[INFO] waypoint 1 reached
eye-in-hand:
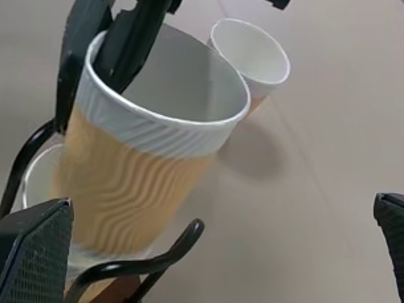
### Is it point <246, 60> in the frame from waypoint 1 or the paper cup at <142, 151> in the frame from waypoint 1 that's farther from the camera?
Point <246, 60> in the frame from waypoint 1.

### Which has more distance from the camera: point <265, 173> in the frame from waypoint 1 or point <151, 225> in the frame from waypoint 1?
Point <265, 173> in the frame from waypoint 1.

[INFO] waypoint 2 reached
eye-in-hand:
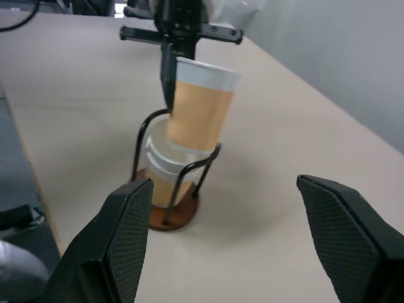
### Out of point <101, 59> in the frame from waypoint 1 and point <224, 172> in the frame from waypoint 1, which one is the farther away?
Point <224, 172> in the frame from waypoint 1.

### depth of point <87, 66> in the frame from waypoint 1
About 18.0 centimetres.

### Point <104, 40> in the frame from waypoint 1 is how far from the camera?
About 20.1 centimetres.

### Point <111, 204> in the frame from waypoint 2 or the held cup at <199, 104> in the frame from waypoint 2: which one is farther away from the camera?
The held cup at <199, 104> in the frame from waypoint 2.

